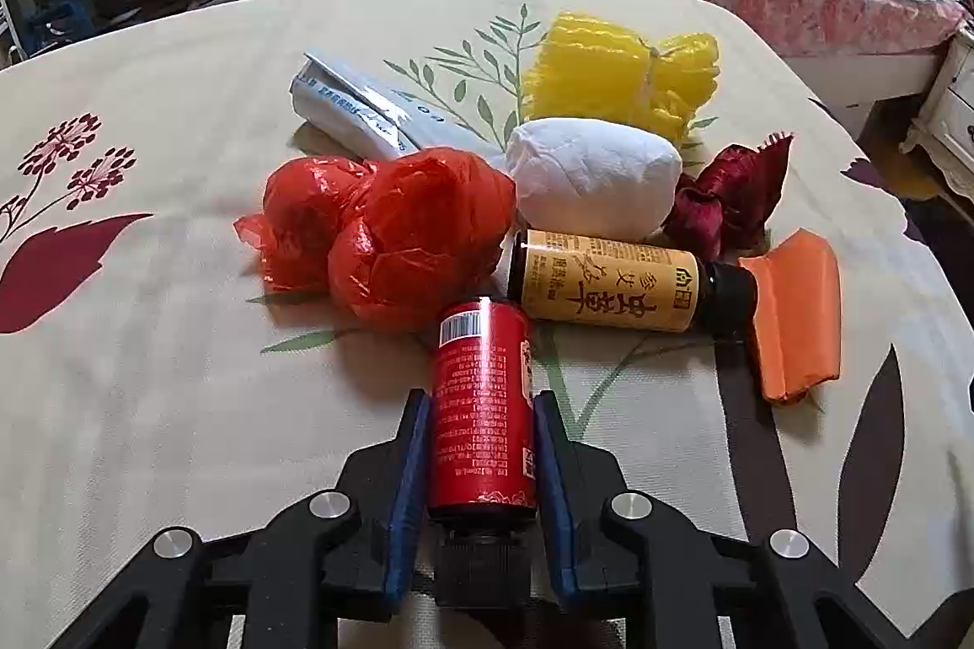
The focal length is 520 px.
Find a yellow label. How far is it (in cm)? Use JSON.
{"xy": [609, 285], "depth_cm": 13.0}
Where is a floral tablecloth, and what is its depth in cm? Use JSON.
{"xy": [104, 343], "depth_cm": 13.3}
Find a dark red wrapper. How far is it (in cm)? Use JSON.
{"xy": [730, 201], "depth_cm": 16.0}
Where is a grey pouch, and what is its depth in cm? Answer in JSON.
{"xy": [356, 107], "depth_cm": 17.6}
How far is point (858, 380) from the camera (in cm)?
13.7
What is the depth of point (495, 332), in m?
0.116
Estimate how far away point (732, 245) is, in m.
0.163
